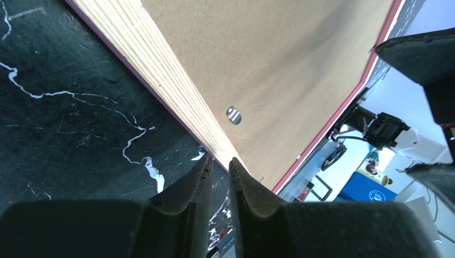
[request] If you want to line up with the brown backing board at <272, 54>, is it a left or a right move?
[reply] right
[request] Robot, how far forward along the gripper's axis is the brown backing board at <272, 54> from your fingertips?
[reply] ~2.3 inches
